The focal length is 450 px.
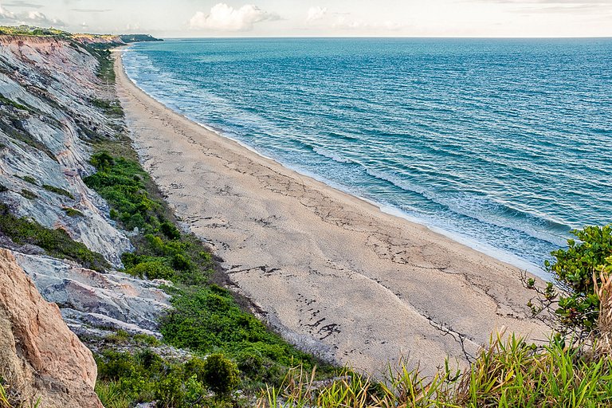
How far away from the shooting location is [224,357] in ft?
44.0

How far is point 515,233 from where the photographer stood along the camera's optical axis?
2903 cm

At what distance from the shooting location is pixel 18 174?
2336 centimetres

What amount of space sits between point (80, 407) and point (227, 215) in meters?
22.6

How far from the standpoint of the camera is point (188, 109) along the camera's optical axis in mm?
73438

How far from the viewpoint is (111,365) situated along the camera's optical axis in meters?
11.9

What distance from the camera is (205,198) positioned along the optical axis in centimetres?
3319

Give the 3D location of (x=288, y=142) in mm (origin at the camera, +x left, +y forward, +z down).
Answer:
(2011, 52781, -7249)

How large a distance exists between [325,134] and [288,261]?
32817mm

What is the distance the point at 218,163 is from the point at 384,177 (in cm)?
1536

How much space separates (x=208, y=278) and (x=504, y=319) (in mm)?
13698

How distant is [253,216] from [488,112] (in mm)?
46605

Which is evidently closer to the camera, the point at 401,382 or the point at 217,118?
the point at 401,382

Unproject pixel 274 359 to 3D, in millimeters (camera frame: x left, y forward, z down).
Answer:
(1101, 15734, 5451)

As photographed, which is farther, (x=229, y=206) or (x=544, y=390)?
(x=229, y=206)

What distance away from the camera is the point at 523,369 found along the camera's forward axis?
6359mm

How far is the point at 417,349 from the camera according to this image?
1766 cm

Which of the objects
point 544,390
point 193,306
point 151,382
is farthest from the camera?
point 193,306

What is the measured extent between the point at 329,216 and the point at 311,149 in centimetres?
1998

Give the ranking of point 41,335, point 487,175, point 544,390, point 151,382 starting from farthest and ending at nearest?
point 487,175, point 151,382, point 41,335, point 544,390

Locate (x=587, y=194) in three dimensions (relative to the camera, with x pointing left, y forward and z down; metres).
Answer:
(-21.28, 33.97, -0.69)

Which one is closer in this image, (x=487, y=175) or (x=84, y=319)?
(x=84, y=319)

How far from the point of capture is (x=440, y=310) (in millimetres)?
20453
